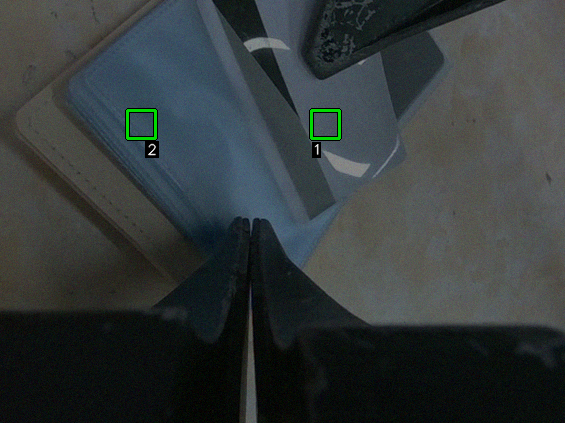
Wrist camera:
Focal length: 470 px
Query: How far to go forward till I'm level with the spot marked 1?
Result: Approx. 3.7 centimeters.
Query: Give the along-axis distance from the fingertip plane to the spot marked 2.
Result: Approx. 1.4 centimeters.
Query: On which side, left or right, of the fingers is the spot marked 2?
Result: Left.
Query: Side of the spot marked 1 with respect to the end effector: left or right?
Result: Right.
